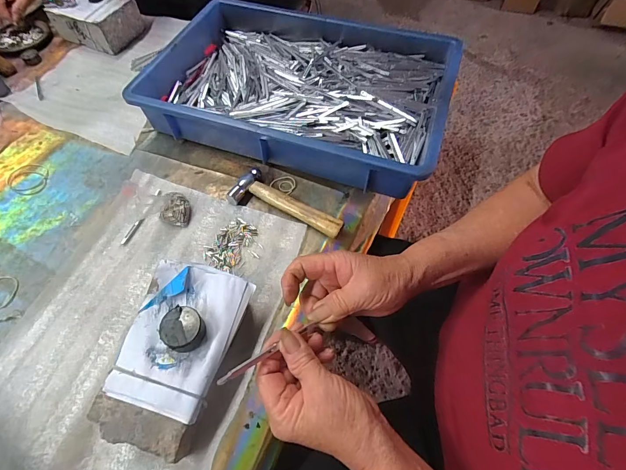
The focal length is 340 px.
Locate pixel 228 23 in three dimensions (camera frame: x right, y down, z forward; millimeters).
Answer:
(-152, -376, 581)

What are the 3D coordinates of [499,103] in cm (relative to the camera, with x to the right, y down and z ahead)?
(65.8, -47.0, 124.2)

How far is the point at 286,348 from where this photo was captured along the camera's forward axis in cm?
27.7

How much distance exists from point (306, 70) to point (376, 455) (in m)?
0.502

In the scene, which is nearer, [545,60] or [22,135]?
[22,135]

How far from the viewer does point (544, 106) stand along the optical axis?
1.222 m

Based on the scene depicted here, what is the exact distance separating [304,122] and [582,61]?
137.5 centimetres

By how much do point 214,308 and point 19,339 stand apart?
210mm

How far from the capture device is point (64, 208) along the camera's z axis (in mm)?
441

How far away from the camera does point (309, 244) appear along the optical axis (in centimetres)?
43.1

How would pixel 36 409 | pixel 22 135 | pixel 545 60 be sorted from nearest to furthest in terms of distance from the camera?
pixel 36 409, pixel 22 135, pixel 545 60

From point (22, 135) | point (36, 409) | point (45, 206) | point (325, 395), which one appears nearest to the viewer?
point (325, 395)

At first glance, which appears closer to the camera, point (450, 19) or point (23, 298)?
point (23, 298)

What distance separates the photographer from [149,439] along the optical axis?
11.30 inches

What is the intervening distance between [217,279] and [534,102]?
133.9 centimetres

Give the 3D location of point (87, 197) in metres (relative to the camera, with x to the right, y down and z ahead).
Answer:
(-0.315, -0.053, 0.454)

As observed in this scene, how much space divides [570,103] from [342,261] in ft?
4.383

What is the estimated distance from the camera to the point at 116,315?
36.6cm

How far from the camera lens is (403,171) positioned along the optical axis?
1.279 ft

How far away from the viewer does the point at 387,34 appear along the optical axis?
523 mm

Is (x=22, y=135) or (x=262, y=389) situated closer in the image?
(x=262, y=389)

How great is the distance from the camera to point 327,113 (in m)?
0.476

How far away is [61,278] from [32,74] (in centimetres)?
44.3
